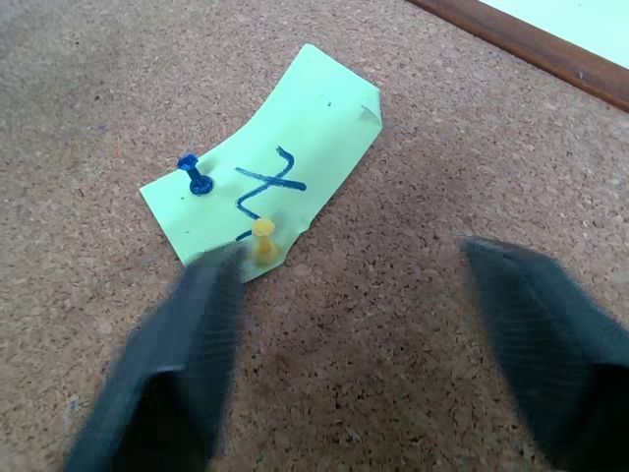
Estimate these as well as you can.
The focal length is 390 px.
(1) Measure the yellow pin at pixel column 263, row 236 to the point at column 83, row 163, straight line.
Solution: 8.0 cm
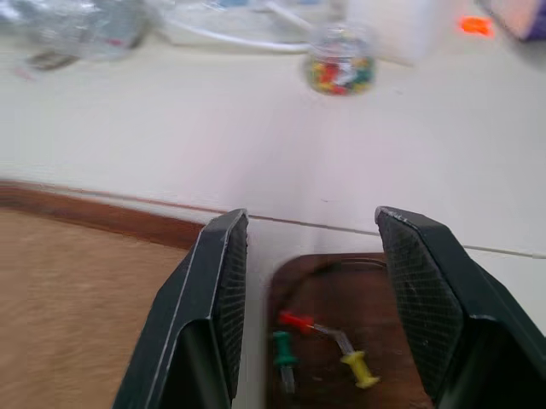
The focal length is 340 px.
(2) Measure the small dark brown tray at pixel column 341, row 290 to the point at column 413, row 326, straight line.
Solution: 8.3 cm
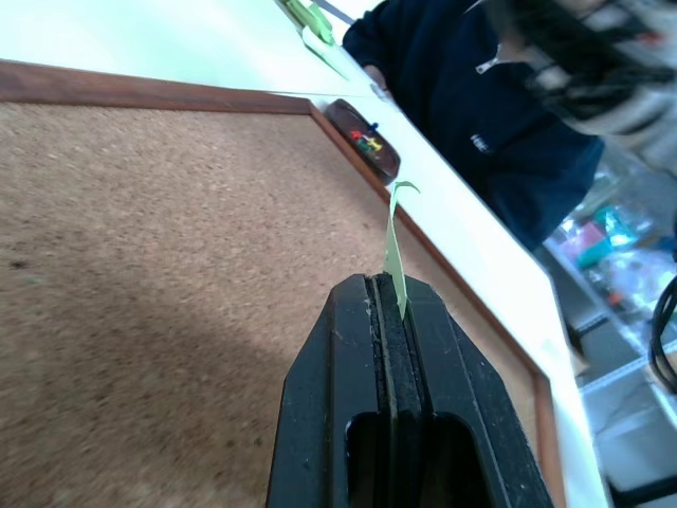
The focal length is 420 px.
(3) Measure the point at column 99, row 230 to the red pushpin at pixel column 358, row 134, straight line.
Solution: 29.5 cm
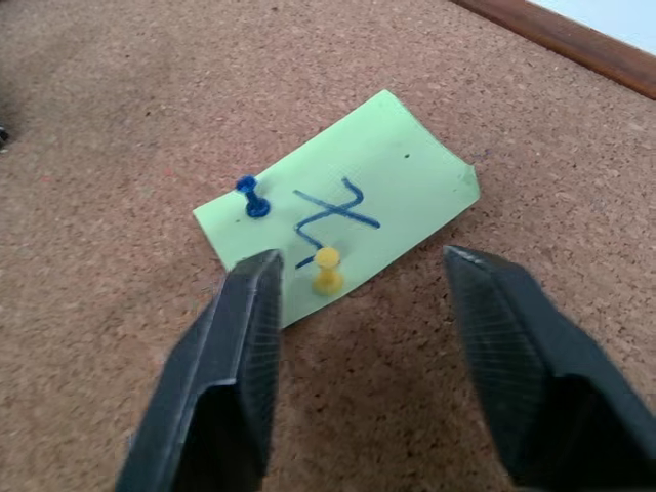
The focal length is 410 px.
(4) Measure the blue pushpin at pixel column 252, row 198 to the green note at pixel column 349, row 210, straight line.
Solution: 2.9 cm
